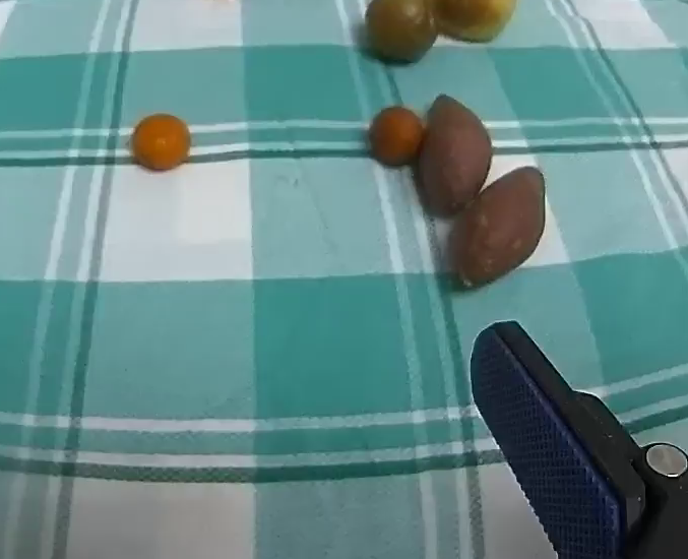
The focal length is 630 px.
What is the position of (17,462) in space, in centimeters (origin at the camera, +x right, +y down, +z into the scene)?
(-13.6, 8.7, 24.1)

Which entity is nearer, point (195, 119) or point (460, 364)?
point (460, 364)

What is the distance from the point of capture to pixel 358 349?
0.290 m

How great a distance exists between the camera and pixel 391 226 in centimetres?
32.8

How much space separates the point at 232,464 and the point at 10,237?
167 millimetres

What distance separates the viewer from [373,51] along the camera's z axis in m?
0.399

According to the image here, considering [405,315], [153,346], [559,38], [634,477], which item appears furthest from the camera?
[559,38]

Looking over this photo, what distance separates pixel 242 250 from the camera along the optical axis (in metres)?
0.310

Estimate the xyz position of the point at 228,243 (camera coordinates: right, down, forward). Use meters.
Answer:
(-0.058, -0.018, 0.312)

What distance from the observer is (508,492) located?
0.262 metres

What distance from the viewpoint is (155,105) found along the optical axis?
355mm

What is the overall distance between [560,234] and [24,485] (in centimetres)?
29.4

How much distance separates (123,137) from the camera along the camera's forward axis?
340 mm

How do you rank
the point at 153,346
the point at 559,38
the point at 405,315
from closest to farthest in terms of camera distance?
the point at 153,346, the point at 405,315, the point at 559,38

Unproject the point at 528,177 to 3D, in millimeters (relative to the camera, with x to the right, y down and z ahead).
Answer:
(99, -50, 320)

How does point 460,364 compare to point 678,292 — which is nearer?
point 460,364

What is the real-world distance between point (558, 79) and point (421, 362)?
23.4 centimetres

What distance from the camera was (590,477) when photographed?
0.271 ft

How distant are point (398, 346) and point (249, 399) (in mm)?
72

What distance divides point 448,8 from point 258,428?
293 millimetres

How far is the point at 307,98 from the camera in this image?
37.0 centimetres

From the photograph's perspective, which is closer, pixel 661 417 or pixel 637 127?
pixel 661 417

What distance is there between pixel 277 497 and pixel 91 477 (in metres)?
0.078
